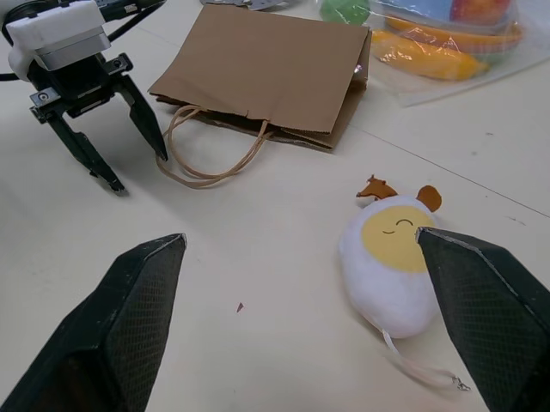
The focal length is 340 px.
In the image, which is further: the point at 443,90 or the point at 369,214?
the point at 443,90

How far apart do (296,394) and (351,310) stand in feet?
0.203

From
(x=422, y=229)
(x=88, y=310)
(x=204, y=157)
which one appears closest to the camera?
(x=88, y=310)

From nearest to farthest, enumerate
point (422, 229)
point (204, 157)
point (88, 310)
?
point (88, 310)
point (422, 229)
point (204, 157)

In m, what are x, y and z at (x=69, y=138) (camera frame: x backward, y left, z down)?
(-0.261, 0.153, -0.050)

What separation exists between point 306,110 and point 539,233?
0.214 m

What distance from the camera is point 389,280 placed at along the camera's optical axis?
183mm

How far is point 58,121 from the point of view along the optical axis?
0.252 metres

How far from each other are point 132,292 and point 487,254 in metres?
0.074

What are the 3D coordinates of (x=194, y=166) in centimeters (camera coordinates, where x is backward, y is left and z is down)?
(-30.9, 6.6, -3.5)

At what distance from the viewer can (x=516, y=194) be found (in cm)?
28.3

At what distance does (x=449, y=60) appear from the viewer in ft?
1.230

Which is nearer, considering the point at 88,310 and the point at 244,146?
the point at 88,310

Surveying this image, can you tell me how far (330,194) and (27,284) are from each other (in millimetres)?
234

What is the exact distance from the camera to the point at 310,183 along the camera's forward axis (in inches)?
11.48

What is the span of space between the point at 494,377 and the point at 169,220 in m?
0.235

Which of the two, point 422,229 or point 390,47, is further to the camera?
point 390,47

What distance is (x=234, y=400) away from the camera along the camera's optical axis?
177 millimetres

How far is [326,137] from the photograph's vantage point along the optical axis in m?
0.322

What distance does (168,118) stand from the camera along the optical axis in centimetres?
35.1

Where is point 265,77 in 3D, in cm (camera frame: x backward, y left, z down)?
(-34.0, 0.1, -12.7)

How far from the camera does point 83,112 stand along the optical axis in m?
0.264

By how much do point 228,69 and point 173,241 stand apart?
0.970 ft
